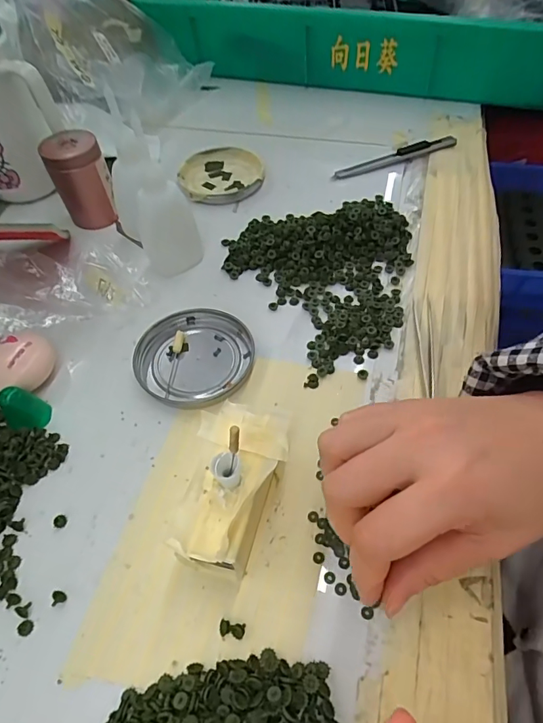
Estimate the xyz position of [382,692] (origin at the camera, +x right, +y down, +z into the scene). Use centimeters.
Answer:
(5.0, 15.0, 19.2)

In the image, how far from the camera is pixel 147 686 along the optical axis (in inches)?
7.84

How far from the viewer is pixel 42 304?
0.330m

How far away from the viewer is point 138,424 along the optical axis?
11.22 inches

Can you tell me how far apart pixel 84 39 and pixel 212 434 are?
0.468 metres

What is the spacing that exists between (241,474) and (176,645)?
0.086 meters

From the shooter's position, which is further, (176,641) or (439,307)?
(439,307)

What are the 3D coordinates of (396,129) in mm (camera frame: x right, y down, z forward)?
(135, -247, 489)

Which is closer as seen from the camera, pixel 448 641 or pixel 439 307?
pixel 448 641

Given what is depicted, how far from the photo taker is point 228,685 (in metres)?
0.191

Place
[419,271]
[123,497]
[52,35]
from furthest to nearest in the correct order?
[52,35] > [419,271] > [123,497]

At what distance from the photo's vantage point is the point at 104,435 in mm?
281

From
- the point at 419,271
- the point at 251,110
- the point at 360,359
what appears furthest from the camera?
the point at 251,110

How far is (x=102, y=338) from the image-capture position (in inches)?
12.92

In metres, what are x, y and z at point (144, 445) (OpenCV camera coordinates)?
(-0.077, 0.052, 0.276)

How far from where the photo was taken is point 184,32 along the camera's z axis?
21.01 inches

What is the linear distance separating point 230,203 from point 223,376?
197mm

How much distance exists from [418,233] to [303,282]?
0.349ft

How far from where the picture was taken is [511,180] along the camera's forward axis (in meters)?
1.002

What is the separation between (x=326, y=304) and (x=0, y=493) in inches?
9.48

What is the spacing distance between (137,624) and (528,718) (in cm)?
24.7

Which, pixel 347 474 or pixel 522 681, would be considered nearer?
pixel 347 474

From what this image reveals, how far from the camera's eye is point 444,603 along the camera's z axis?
0.212 meters
